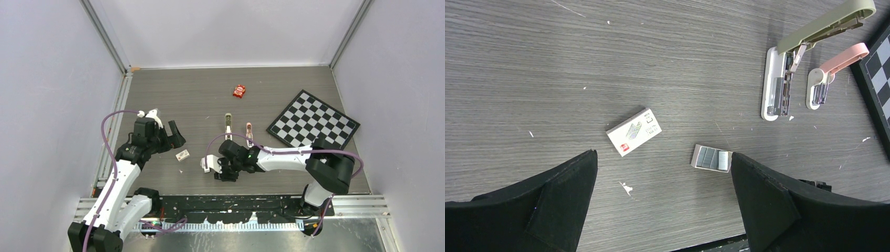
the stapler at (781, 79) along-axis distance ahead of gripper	167 mm
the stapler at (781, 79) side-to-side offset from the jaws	158 mm to the right
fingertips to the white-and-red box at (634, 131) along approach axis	74 mm
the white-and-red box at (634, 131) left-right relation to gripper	Left
